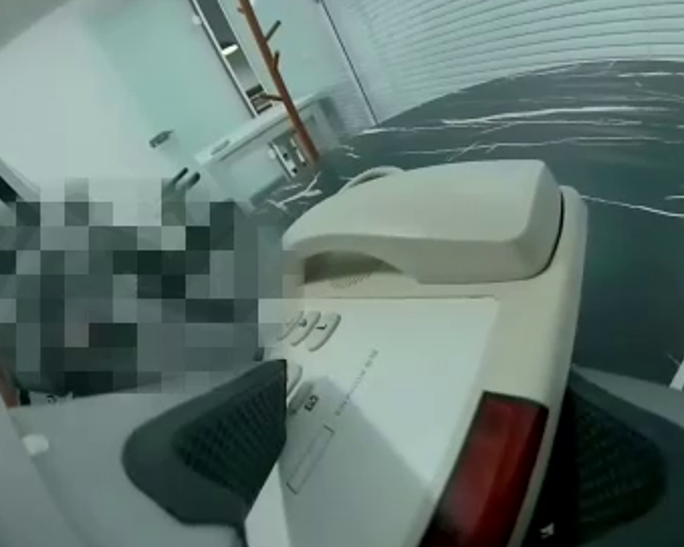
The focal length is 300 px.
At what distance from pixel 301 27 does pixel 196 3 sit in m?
2.10

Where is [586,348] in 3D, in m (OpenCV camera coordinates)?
(0.109, 0.039, 0.111)

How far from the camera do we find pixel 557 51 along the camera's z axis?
1.265 ft

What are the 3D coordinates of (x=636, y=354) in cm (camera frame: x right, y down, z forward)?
(12.5, 4.2, 9.4)

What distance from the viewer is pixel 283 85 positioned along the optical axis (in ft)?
3.23

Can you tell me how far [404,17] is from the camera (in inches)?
24.29

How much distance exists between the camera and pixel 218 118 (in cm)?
260.4

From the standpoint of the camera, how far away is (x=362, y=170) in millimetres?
409

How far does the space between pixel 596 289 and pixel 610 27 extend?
543 millimetres

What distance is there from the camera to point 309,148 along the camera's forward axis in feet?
3.67

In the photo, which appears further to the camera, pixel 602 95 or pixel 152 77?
pixel 152 77

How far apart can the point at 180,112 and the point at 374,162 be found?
111.68 inches

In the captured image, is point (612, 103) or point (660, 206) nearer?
point (660, 206)

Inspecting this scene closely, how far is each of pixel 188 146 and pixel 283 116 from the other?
187.2 centimetres

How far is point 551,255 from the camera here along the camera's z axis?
0.06 meters

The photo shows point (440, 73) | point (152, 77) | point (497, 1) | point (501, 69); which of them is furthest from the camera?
point (152, 77)

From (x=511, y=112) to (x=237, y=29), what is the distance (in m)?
1.98

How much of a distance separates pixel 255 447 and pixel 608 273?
0.18 metres

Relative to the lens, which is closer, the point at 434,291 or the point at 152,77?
the point at 434,291

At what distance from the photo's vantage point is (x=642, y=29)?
0.765 feet

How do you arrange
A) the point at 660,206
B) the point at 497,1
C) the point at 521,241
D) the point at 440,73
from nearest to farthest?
the point at 521,241 < the point at 660,206 < the point at 497,1 < the point at 440,73

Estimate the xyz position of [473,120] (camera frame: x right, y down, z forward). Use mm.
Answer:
(176, -212, 357)

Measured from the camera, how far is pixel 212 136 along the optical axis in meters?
2.65
